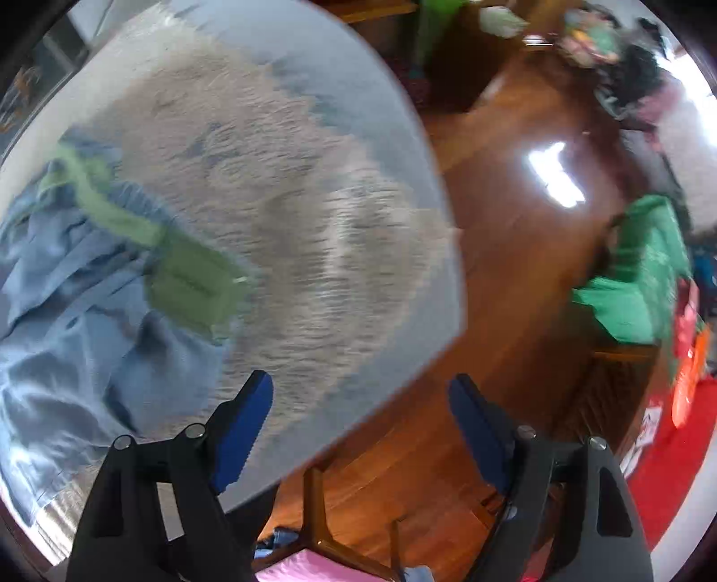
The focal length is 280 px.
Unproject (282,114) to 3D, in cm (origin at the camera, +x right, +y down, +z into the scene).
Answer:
(-5.6, -14.2, 16.7)

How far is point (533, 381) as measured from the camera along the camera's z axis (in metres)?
0.988

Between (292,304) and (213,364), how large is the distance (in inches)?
2.49

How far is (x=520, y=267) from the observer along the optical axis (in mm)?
976

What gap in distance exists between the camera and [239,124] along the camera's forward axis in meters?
0.163

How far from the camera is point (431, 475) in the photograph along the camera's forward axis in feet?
3.142

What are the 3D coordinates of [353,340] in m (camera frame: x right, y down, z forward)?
(-0.002, 0.021, 0.165)

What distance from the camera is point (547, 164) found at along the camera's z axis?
1.021 m

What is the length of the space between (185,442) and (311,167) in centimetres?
16.8

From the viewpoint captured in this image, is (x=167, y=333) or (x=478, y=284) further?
(x=478, y=284)

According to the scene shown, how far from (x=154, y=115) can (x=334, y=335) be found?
0.824 feet

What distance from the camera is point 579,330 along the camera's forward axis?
1.028 metres

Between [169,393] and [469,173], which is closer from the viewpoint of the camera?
[169,393]

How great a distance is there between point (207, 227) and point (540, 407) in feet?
4.442

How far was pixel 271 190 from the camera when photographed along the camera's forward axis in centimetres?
16.3

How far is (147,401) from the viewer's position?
0.144m

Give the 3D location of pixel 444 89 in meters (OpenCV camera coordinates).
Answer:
(0.374, -0.919, 0.880)

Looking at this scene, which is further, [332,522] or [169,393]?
[332,522]

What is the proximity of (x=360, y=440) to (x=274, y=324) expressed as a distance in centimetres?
90.8

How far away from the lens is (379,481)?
0.932m

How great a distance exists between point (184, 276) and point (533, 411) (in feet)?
4.341
